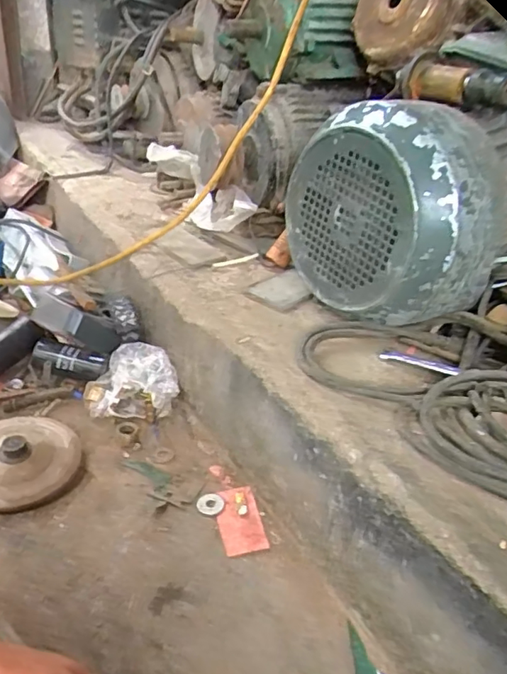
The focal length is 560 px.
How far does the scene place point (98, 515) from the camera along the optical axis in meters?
0.621

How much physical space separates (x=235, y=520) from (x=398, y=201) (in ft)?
1.273

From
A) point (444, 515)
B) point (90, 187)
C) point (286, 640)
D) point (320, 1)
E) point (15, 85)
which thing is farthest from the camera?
point (15, 85)

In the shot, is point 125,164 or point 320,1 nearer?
point 320,1

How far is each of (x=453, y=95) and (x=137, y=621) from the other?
63.7 centimetres

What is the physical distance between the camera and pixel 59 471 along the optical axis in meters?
0.658

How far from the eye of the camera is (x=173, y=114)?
109.9 centimetres

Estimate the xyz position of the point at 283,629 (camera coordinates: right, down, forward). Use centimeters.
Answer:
(2.9, 27.8, 52.4)

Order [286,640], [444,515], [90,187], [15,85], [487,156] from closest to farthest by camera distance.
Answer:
[444,515], [286,640], [487,156], [90,187], [15,85]

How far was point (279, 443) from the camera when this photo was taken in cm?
59.8

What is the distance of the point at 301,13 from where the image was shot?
810mm

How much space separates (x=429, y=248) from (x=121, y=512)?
436 mm

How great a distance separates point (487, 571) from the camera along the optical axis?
1.300 ft

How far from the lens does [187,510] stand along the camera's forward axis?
0.640 metres

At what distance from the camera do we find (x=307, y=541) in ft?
1.930

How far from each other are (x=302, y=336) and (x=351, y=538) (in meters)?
0.228

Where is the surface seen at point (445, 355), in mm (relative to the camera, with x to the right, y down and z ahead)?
(212, 21, 616)

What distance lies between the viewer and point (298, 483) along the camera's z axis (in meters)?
0.581

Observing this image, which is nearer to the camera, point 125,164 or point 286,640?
point 286,640

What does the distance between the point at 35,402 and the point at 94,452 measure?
13.7 cm

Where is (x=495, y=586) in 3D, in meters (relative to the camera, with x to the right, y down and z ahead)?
(0.169, 0.175, 0.387)

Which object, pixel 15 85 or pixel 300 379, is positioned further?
pixel 15 85

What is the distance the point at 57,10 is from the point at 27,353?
1252mm
